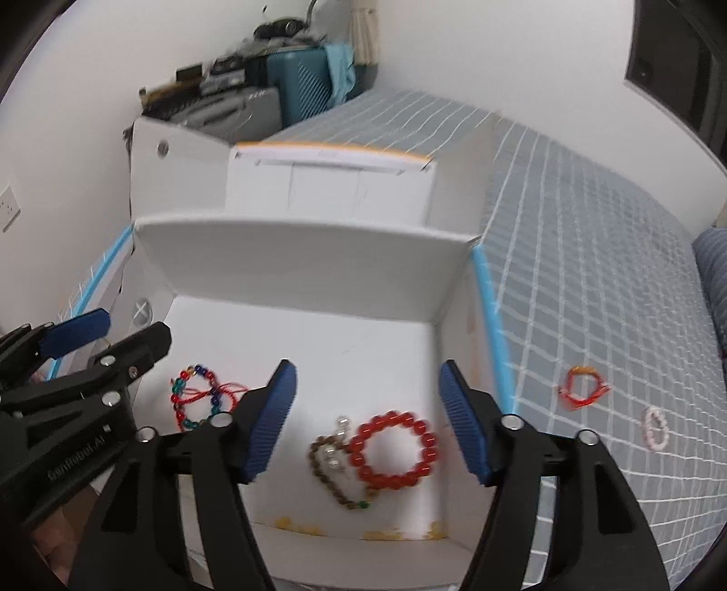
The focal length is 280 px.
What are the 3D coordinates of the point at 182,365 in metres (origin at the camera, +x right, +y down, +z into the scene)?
(-0.196, 0.073, 0.239)

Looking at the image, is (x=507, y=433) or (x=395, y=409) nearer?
(x=507, y=433)

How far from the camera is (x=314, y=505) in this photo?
175 millimetres

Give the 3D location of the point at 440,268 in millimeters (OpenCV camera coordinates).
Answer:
(59, -23, 230)

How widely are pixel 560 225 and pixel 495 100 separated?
0.651 metres

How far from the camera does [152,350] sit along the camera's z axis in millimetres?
103

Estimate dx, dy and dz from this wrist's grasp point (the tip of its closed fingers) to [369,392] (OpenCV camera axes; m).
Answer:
(-0.002, 0.051, 0.114)

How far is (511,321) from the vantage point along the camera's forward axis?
0.304 m

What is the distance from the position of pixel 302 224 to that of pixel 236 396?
16.6 centimetres

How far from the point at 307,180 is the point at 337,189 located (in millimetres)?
50

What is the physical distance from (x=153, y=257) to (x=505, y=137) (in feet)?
3.067

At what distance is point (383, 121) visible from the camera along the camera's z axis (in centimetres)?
74.7

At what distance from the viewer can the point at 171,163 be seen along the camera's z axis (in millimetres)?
244

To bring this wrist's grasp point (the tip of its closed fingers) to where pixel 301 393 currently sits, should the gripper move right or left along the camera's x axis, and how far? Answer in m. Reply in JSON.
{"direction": "left", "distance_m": 0.064}

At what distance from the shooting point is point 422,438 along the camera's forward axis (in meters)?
0.213

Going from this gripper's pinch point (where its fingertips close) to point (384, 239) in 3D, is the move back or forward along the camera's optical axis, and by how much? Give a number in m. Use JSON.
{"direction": "forward", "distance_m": 0.083}

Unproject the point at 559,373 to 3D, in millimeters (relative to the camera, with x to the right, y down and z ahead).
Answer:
(218, 89, 260)

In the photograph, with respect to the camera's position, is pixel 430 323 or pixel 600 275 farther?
pixel 600 275

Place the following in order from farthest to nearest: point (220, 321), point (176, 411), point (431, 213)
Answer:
point (431, 213)
point (220, 321)
point (176, 411)

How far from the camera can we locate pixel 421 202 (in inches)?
16.07

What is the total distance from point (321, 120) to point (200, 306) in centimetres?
70.2

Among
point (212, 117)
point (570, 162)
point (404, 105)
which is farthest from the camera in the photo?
point (404, 105)

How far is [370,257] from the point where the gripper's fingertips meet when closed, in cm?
11.9

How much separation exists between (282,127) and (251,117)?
15.3 centimetres

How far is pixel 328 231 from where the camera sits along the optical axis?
21.0 cm

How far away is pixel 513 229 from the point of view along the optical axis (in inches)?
17.40

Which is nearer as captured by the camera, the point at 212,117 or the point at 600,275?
the point at 600,275
